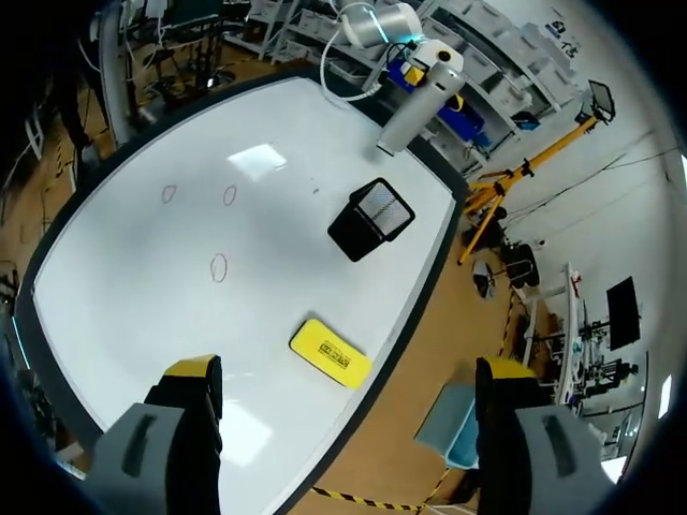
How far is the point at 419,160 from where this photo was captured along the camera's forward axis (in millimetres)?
544

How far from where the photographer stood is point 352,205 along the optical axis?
277 millimetres

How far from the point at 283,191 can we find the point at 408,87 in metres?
1.64

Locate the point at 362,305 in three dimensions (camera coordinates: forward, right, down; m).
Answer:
(0.344, 0.020, 0.065)

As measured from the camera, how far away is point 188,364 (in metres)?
0.07

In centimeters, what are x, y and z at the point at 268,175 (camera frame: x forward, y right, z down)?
(34.9, -13.7, -14.9)

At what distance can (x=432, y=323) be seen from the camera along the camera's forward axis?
54.76 inches

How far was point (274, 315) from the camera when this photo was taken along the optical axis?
285 millimetres

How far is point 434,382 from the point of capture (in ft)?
4.11

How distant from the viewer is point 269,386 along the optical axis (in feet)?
0.82

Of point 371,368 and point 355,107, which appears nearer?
point 371,368

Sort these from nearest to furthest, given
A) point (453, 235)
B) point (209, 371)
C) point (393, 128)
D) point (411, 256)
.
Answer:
point (209, 371)
point (393, 128)
point (411, 256)
point (453, 235)

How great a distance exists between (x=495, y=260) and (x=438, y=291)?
3.470 ft

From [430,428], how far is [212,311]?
4.567 ft

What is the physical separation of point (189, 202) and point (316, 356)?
0.29 m

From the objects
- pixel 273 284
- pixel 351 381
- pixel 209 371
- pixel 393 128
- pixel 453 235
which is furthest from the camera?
pixel 453 235

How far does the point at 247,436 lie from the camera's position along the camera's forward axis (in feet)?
0.69

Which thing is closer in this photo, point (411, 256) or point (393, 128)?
point (393, 128)

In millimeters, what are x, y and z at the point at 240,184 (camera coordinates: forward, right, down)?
(323, -176, -128)

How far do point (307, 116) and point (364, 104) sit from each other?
8.68 inches

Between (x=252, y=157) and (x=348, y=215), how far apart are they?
0.22 metres

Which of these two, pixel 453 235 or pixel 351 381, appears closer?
pixel 351 381

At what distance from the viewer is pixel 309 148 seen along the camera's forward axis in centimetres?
40.4
